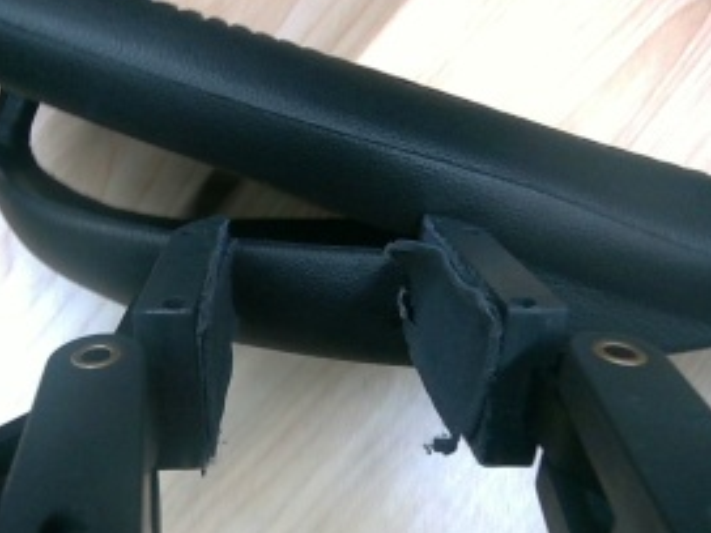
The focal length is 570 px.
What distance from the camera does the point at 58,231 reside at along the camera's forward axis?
137 mm

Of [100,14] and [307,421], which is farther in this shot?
[307,421]

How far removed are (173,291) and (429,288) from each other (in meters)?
0.048

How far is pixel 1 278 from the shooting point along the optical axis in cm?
18.3

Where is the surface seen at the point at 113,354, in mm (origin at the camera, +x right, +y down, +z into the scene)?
(-32, 12, 73)

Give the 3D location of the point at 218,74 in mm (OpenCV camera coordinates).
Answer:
(-28, -39, 113)

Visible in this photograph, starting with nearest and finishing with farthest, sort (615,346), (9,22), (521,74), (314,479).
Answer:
(615,346) < (9,22) < (314,479) < (521,74)

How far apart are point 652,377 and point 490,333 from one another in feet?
0.067

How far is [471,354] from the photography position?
90 millimetres

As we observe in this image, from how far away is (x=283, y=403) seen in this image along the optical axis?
182mm

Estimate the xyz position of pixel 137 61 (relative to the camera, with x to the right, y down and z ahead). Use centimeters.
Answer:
(-4.4, -4.1, 11.0)

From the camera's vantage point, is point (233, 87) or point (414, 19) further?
point (414, 19)

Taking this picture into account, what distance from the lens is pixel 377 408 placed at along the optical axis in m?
0.184

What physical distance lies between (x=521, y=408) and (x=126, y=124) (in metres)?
0.095

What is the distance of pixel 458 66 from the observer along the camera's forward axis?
0.720 feet

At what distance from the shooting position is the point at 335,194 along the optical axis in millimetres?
123

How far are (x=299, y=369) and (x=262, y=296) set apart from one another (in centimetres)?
6.5

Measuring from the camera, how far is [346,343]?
0.134 metres

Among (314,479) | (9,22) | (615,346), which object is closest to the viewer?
(615,346)

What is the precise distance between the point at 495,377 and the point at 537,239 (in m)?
0.048

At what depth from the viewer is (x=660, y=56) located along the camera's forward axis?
0.228 meters

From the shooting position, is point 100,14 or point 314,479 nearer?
point 100,14

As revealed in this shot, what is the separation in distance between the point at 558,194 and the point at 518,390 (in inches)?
2.00
